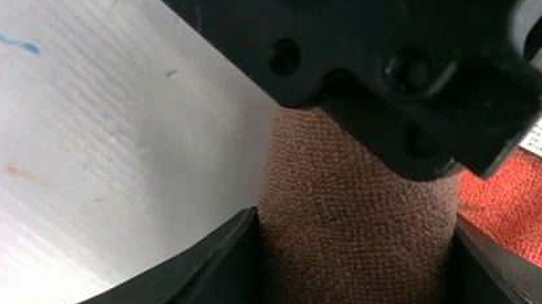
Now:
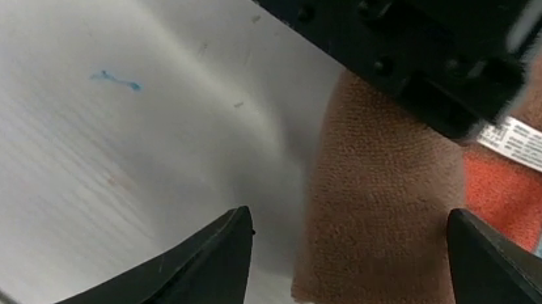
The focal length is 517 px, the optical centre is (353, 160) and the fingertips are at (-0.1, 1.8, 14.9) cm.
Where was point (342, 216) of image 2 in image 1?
[293, 231]
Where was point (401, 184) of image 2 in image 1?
[367, 196]
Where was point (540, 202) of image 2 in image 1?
out of view
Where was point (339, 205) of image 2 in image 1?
[290, 215]
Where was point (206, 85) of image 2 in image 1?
[124, 46]
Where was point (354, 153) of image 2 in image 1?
[306, 151]
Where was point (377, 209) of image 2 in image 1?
[335, 226]
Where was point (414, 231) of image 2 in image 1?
[382, 260]
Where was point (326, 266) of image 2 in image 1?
[276, 291]
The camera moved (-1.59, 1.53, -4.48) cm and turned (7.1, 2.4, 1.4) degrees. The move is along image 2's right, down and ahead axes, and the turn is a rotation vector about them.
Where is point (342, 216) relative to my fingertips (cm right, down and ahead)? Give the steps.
Match in image 1: (293, 231)
Lens distortion: small
Corrected for the turn = (293, 231) rotated by (-7.1, -2.4, -1.4) degrees = (272, 300)
Parallax in y = 300 - 216 = 84 px
Pixels from centre = 300 - 160 = 140 px
Depth = (focal length · move down - pixels from centre · move ahead) / parallax = (517 · 1.53 - 140 · (-4.48)) / 84 = (791.01 - (-627.2)) / 84 = 1418.21 / 84 = 16.9 cm
Right of the camera = (x - centre x) · depth / focal length = (342 - 353) · 16.9 / 517 = -0.4 cm
Down from the camera = (y - centre y) · depth / focal length = (216 - 160) · 16.9 / 517 = 1.8 cm
Offset = (right, down, depth) - fingertips = (-0.4, 1.8, 16.9) - (-0.1, 1.8, 14.9) = (-0.3, 0.0, 2.0) cm
Between the fingers? maybe
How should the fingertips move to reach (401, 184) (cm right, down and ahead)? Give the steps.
Match in image 1: (367, 196)
Lens distortion: small
Corrected for the turn = (367, 196) rotated by (-7.1, -2.4, -1.4) degrees = (347, 261)
Parallax in y = 261 - 184 = 77 px
Pixels from centre = 261 - 160 = 101 px
Depth = (focal length · move down - pixels from centre · move ahead) / parallax = (517 · 1.53 - 101 · (-4.48)) / 77 = (791.01 - (-452.48)) / 77 = 1243.49 / 77 = 16.1 cm
Right of the camera = (x - centre x) · depth / focal length = (401 - 353) · 16.1 / 517 = 1.5 cm
Down from the camera = (y - centre y) · depth / focal length = (184 - 160) · 16.1 / 517 = 0.7 cm
Offset = (right, down, depth) - fingertips = (1.5, 0.7, 16.1) - (-0.1, 1.8, 14.9) = (1.6, -1.1, 1.2) cm
Between the fingers? no
